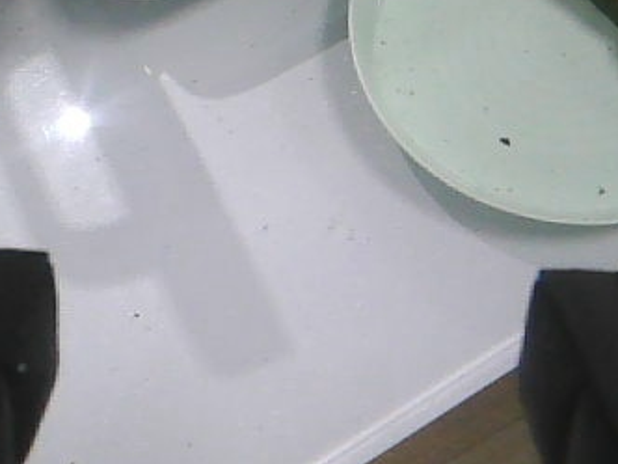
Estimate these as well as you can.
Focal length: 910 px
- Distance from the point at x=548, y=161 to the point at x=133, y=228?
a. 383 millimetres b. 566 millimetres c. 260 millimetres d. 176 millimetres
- d.
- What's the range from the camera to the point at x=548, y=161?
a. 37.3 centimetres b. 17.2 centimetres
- a.
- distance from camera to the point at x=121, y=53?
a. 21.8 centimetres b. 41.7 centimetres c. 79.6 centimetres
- b.
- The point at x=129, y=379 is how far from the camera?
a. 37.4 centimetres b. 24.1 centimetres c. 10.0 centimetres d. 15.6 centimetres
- a.
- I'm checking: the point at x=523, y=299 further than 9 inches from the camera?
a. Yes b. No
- a.
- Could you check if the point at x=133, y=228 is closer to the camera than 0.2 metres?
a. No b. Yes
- a.
